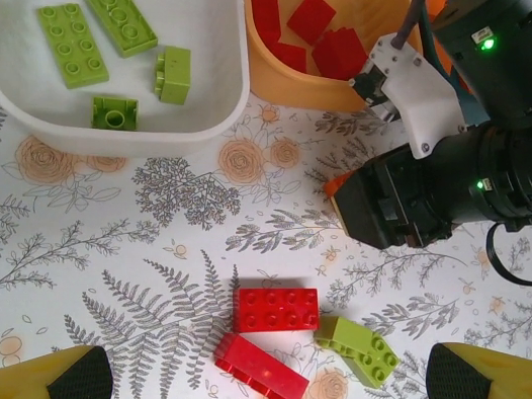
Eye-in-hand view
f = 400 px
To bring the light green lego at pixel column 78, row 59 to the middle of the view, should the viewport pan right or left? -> left
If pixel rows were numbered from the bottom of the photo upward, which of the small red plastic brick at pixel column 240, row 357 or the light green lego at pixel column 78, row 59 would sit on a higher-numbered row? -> the light green lego
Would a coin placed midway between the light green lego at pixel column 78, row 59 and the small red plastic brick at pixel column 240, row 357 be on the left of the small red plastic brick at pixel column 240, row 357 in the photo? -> yes
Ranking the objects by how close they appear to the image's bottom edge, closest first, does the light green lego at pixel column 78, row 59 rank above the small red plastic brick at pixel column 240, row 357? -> no
